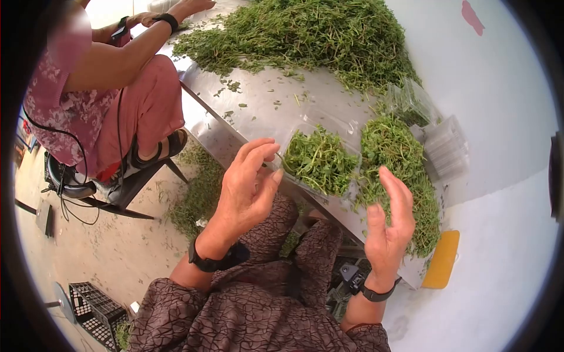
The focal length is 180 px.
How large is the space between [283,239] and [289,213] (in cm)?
7.0

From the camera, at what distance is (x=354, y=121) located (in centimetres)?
37.9

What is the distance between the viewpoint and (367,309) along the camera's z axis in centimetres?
23.0

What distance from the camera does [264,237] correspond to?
42.6 cm

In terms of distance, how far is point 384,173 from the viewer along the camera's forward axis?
8.39 inches

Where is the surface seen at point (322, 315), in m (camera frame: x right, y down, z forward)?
(0.065, 0.265, 0.264)

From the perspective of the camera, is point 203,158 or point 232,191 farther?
point 203,158

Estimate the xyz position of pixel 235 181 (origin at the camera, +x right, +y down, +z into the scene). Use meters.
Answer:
(-0.060, 0.005, 0.200)

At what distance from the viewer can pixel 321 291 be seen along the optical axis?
398 millimetres

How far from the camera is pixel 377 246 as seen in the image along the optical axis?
18.8 cm

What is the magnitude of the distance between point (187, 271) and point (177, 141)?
51.8 cm

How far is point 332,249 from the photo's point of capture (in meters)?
0.451

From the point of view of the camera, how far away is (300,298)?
332 millimetres

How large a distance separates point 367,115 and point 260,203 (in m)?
0.363

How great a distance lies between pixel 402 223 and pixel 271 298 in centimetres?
24.2

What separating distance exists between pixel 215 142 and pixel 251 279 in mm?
748

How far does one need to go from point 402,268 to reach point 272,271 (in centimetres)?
30.3

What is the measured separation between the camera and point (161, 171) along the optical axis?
89.4 cm

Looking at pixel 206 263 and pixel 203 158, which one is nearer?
pixel 206 263

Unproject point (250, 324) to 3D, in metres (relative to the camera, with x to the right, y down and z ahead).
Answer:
(-0.054, 0.208, 0.186)
